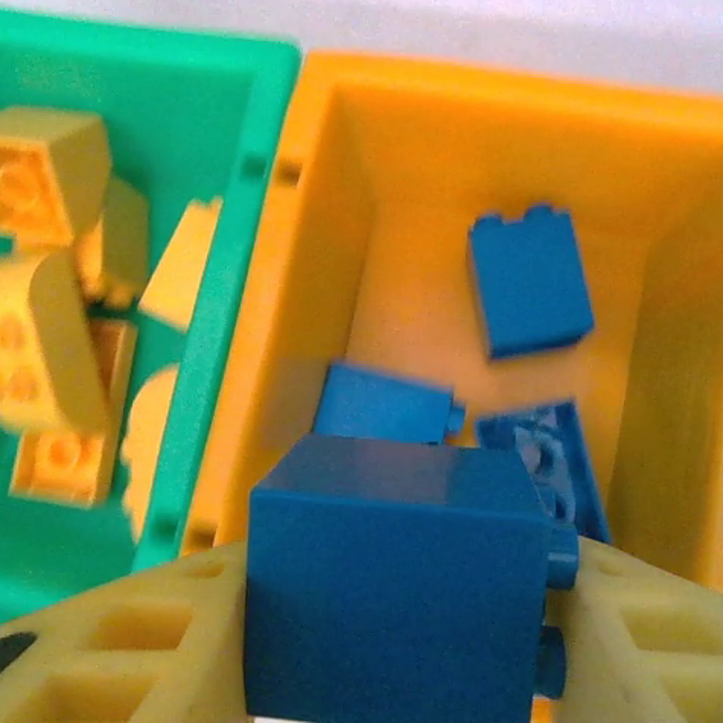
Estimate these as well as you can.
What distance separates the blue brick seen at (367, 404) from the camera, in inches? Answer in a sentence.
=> The distance from the camera to the blue brick seen at (367, 404) is 7.0 inches.
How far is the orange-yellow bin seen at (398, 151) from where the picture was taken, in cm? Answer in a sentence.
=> In this image, the depth of the orange-yellow bin seen at (398, 151) is roughly 17.2 centimetres.
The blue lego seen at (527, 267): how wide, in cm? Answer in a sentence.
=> Measured across, the blue lego seen at (527, 267) comes to 3.1 centimetres.
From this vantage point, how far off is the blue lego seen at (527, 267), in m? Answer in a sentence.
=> The range from the camera to the blue lego seen at (527, 267) is 0.178 metres.
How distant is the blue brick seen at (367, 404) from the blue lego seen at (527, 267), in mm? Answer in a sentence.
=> The straight-line distance between the blue lego seen at (527, 267) and the blue brick seen at (367, 404) is 63 millimetres.
